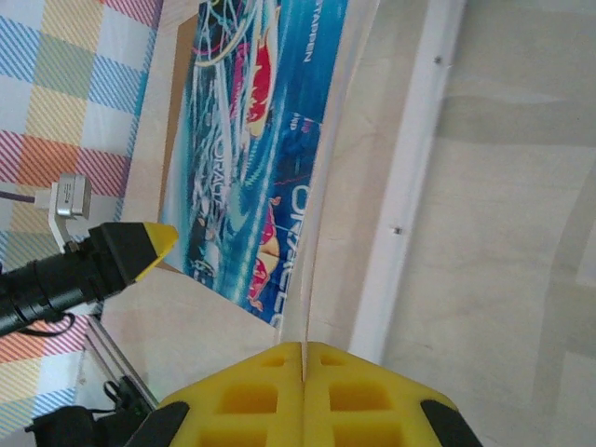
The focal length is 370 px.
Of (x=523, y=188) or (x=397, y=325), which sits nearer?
(x=523, y=188)

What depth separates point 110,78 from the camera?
0.70 m

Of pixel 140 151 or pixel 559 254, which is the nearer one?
pixel 559 254

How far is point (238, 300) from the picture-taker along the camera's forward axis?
43.8 centimetres

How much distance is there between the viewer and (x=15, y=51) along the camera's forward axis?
1.944 feet

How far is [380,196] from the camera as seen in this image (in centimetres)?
32.0

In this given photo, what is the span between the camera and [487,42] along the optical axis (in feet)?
0.88

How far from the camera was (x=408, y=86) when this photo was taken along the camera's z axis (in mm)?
310

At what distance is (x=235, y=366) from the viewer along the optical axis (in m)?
0.08

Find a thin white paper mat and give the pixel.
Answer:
(321, 214)

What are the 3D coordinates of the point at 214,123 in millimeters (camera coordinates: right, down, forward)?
(-109, -140, 506)

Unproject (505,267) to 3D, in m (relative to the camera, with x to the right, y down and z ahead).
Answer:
(0.145, 0.029, 0.249)

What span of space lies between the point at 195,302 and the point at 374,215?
298mm

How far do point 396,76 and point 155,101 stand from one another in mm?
473

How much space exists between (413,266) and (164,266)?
16.00 inches

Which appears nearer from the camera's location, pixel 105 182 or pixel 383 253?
pixel 383 253

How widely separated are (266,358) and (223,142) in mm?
439

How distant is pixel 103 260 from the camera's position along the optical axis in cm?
32.6
